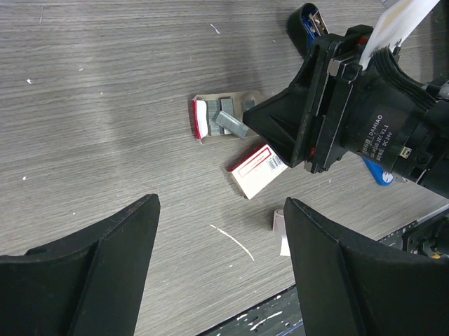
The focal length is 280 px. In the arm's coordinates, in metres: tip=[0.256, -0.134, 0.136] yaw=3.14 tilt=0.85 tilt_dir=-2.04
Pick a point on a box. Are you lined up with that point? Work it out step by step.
Box: pixel (253, 174)
Going straight down, the gripper lands at: (162, 169)
Gap right in the picture ≈ 0.091 m
Gap up in the picture ≈ -0.008 m
Picture right, in the arm's axes = (cos(yaw), sin(yaw)) = (cos(3.14), sin(3.14)) = (-1.000, 0.002)
Picture up, in the arm's axes = (-sin(yaw), cos(yaw)) = (-0.002, -1.000)
Move = gap right × picture right + gap up × picture up = 0.091 × (-1.000, 0.002) + (-0.008) × (-0.002, -1.000) = (-0.091, 0.008) m
Target = tip + move = (0.256, -0.134) + (-0.091, 0.008) = (0.165, -0.126) m
Length of the move = √((-0.091)² + 0.008²) = 0.091 m
Lined up (within 0.02 m)? 0.091 ≥ 0.02, so no
